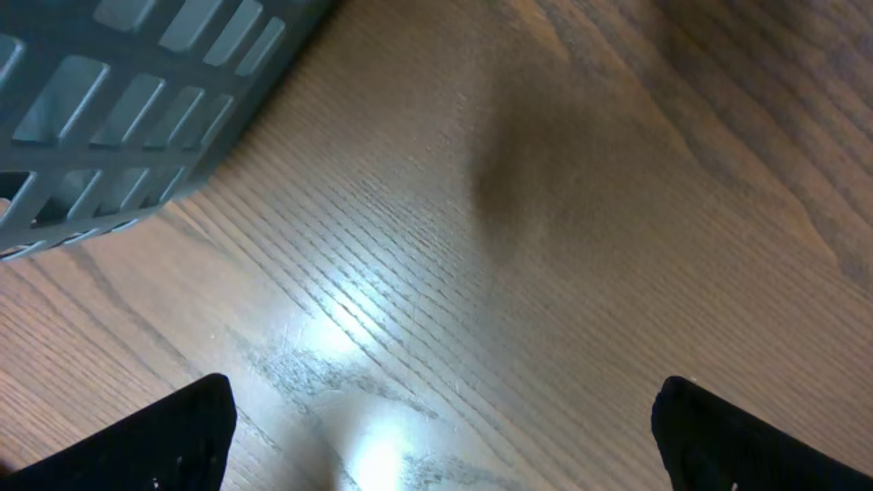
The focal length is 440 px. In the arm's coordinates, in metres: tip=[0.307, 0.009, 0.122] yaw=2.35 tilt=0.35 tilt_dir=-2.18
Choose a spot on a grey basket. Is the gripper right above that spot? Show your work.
Grey basket: at (138, 77)
Spot straight below the gripper: (457, 283)
Gap right in the picture ≈ -0.090 m
Gap up in the picture ≈ 0.078 m
Picture right, in the arm's axes = (cos(yaw), sin(yaw)) = (cos(2.35), sin(2.35)) = (-0.703, 0.711)
Picture up, in the arm's axes = (-sin(yaw), cos(yaw)) = (-0.711, -0.703)
Move = gap right × picture right + gap up × picture up = -0.090 × (-0.703, 0.711) + 0.078 × (-0.711, -0.703) = (0.008, -0.119) m
Goal = tip + move = (0.307, 0.009) + (0.008, -0.119) = (0.315, -0.110) m
Length of the move = √(0.008² + (-0.119)²) = 0.119 m
Lined up (within 0.02 m)? 0.119 ≥ 0.02, so no
